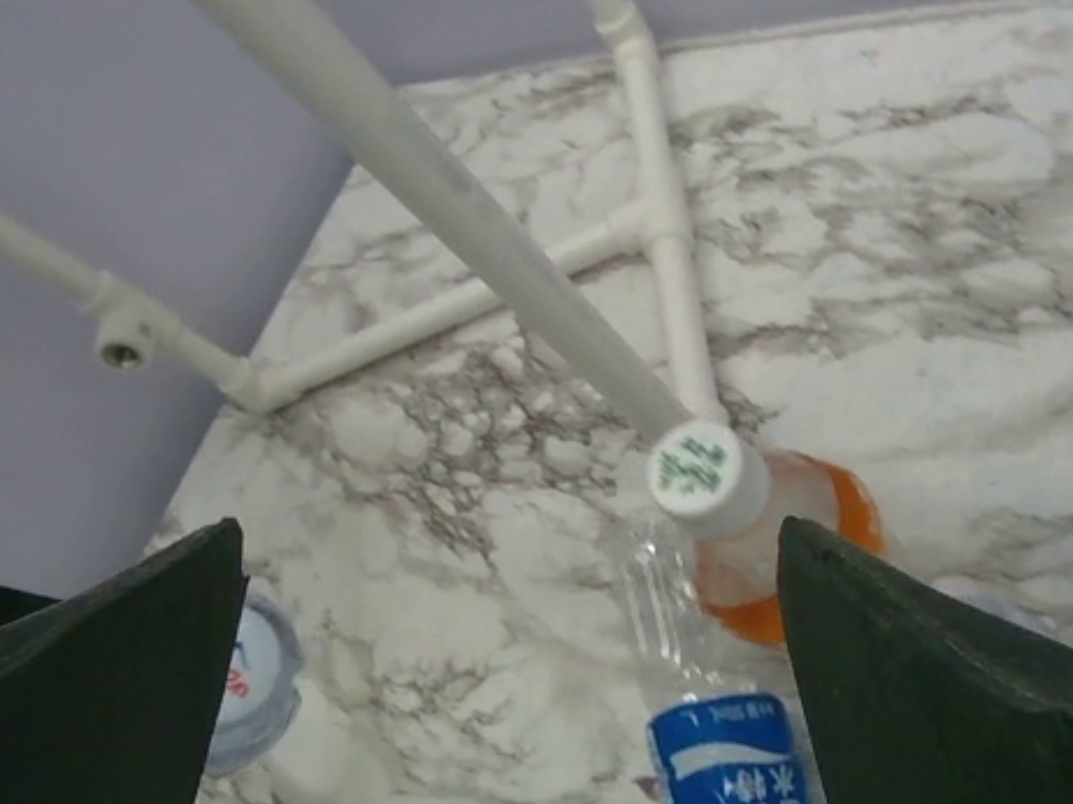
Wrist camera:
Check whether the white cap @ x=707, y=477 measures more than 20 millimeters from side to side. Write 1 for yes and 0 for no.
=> 1
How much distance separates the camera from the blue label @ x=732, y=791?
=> Approximately 372 millimeters
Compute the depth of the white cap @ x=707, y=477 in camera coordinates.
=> Approximately 249 millimeters
